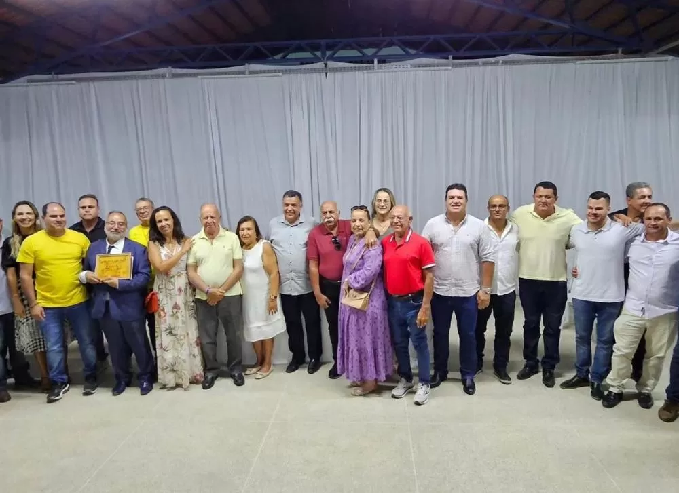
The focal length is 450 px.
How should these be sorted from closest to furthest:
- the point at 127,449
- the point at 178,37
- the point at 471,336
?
the point at 127,449
the point at 471,336
the point at 178,37

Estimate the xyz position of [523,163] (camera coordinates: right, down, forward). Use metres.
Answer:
(2.31, -1.05, 5.62)

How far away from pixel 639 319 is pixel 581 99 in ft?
12.2

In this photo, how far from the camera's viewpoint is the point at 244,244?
3291 mm

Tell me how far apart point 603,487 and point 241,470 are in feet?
5.75

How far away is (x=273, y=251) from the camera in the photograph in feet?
10.9

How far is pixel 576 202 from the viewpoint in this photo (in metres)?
5.68

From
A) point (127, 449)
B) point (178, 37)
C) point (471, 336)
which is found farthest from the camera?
point (178, 37)

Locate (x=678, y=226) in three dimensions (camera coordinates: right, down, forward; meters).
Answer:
(2.15, -0.12, 2.84)

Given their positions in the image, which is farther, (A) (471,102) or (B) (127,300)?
(A) (471,102)

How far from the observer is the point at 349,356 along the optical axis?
2.98 meters

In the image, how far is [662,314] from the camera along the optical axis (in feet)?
8.60

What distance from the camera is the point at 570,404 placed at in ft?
9.37

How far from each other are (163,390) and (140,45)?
16.8 ft

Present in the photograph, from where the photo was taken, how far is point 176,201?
5934mm

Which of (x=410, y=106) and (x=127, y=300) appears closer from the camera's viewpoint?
(x=127, y=300)

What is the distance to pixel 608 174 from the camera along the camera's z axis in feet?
18.2

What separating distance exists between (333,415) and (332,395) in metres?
0.27

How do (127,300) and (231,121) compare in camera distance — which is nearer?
(127,300)

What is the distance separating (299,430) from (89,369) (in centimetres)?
171

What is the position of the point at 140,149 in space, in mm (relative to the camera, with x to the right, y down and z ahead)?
(-2577, -1260, 5812)

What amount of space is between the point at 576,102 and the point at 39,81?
6742mm

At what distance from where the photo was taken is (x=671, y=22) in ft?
16.7
